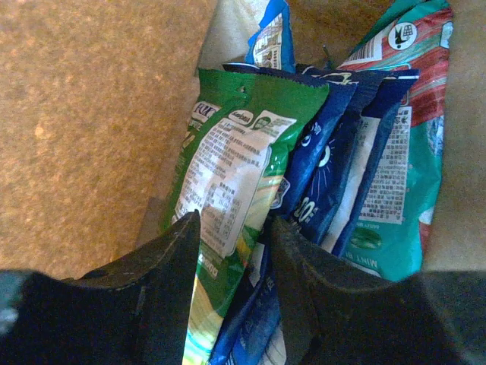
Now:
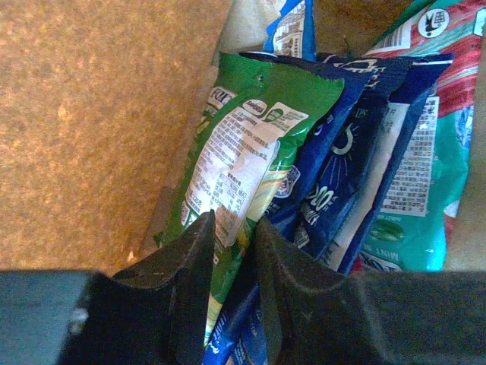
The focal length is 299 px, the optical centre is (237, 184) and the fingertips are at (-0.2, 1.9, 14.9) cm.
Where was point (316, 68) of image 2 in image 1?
[297, 77]
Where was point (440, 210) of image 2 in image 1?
[416, 217]
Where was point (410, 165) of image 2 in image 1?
[386, 173]
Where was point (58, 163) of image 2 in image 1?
[38, 180]
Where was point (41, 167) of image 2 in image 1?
[20, 186]
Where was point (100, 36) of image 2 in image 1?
[75, 55]
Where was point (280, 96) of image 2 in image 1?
[266, 104]
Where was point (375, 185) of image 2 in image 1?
[352, 197]
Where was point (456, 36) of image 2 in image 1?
[424, 49]
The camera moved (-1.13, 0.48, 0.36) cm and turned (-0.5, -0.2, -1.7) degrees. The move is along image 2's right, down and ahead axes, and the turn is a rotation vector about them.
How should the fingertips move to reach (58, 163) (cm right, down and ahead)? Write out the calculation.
Match in image 1: (38, 180)
Lens distortion: small, but the parallax is too slight for a reliable depth
Depth by eye ≈ 15.3 cm
Right of the camera = (x - centre x) · depth / focal length = (58 - 237) · 15.3 / 299 = -9.2 cm
Down from the camera = (y - centre y) · depth / focal length = (163 - 184) · 15.3 / 299 = -1.1 cm
From the fingertips = (right, down, depth) - fingertips = (-9.2, -1.1, 15.3) - (-0.2, 1.9, 14.9) = (-9.0, -3.0, 0.4) cm
Is that point where the fingertips would close? no
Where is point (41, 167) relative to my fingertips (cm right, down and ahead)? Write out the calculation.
Match in image 1: (20, 186)
Lens distortion: small
With the camera's turn undone = (20, 186) rotated by (0.5, 0.2, 1.7) degrees = (22, 177)
Disparity in x = 22 - 41 = -19 px
Pixels from centre = 22 - 237 = -215 px
Depth = (focal length · move right - pixels from centre · move ahead) / disparity = (299 · (-1.13) - (-215) · 0.36) / (-19) = (-337.87 - (-77.4)) / (-19) = -260.47 / (-19) = 13.7 cm
Right of the camera = (x - centre x) · depth / focal length = (41 - 237) · 13.7 / 299 = -9.0 cm
Down from the camera = (y - centre y) · depth / focal length = (167 - 184) · 13.7 / 299 = -0.8 cm
From the fingertips = (right, down, depth) - fingertips = (-9.0, -0.8, 13.7) - (-0.2, 1.9, 14.9) = (-8.8, -2.7, -1.2) cm
Is that point where the fingertips would close? no
